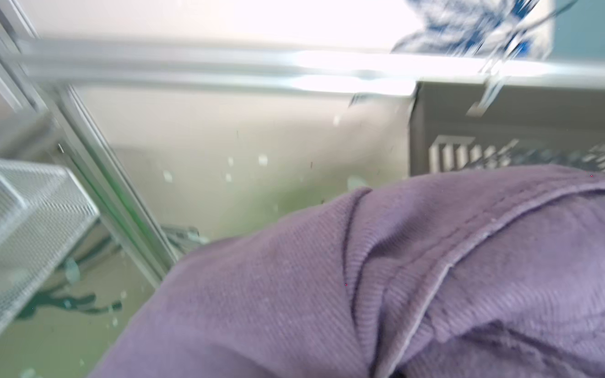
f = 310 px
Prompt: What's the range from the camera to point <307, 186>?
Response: 450 mm

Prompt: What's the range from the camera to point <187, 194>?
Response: 498 mm

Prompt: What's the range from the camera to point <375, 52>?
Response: 307 mm

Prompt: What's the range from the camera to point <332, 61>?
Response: 305 mm

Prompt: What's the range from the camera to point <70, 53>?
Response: 350 mm

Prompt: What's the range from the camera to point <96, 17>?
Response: 343 mm

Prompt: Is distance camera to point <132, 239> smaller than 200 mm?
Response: no

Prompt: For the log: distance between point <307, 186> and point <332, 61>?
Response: 184 mm

